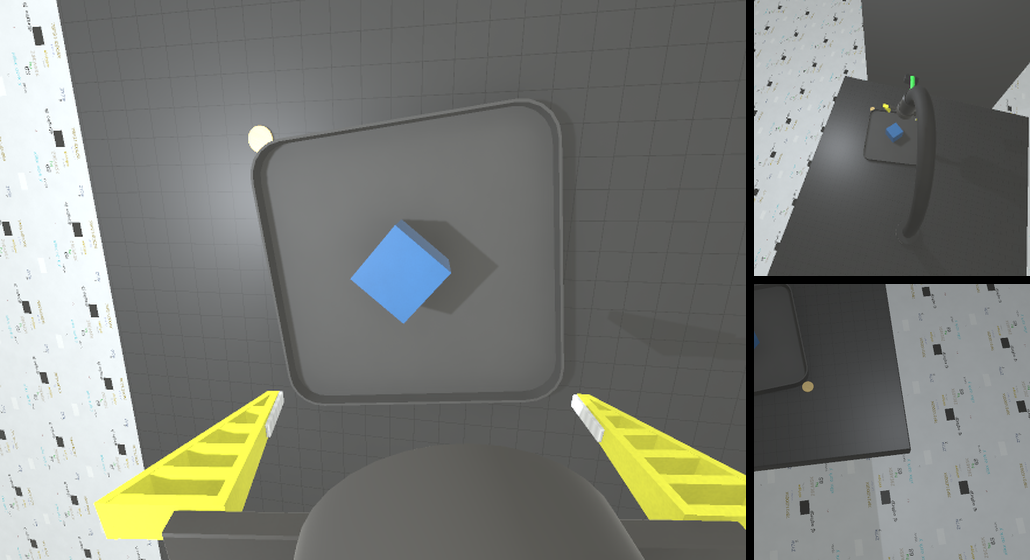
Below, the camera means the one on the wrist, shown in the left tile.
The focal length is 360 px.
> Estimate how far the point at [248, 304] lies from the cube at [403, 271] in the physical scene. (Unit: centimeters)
17.6 cm
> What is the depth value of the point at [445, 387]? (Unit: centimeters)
34.2 cm
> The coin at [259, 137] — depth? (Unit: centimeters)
31.6 cm
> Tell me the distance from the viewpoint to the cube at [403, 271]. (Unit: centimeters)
26.8 cm
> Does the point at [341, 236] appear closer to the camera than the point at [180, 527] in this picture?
no
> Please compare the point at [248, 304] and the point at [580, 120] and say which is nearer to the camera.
the point at [580, 120]
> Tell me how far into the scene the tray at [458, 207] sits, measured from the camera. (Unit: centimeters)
30.1 cm
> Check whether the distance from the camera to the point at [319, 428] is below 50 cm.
yes
